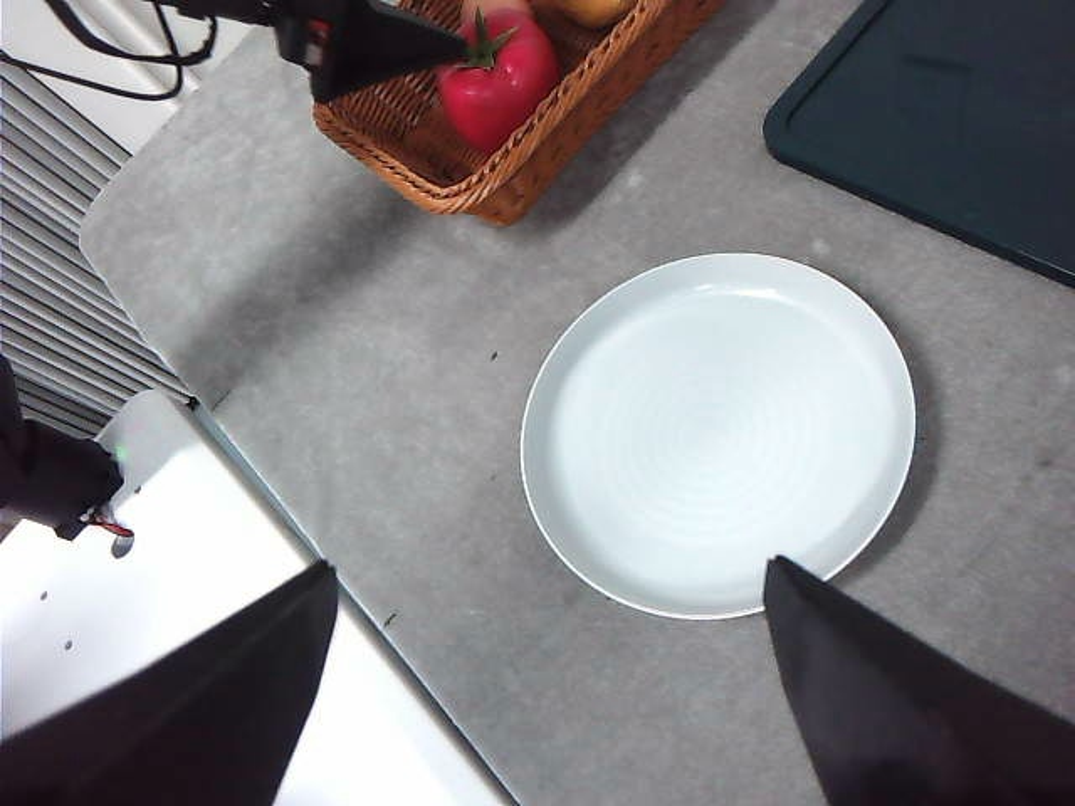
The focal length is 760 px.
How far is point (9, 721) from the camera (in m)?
0.474
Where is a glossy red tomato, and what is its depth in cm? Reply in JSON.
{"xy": [491, 91], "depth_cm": 44.3}
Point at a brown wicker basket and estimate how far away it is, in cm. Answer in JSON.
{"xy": [390, 125], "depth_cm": 54.9}
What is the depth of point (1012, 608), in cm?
29.3
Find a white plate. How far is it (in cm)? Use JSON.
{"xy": [718, 420], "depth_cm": 37.0}
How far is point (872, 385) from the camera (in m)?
0.344
